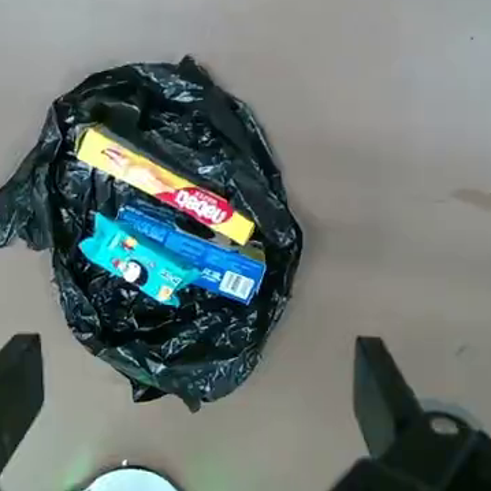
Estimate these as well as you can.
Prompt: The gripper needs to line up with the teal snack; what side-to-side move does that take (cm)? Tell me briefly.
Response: 10.0 cm to the left.

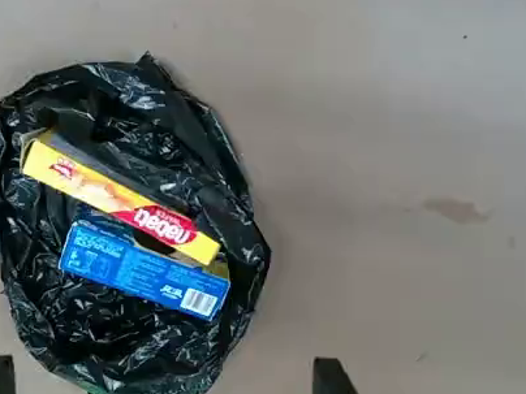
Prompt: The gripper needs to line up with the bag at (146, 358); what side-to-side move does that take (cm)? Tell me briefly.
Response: 5.2 cm to the left.

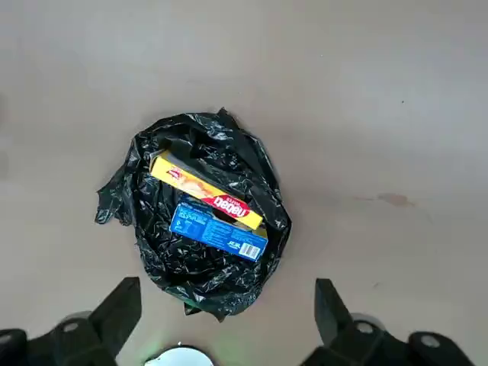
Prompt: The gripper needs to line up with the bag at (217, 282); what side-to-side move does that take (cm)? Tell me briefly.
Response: 5.3 cm to the left.

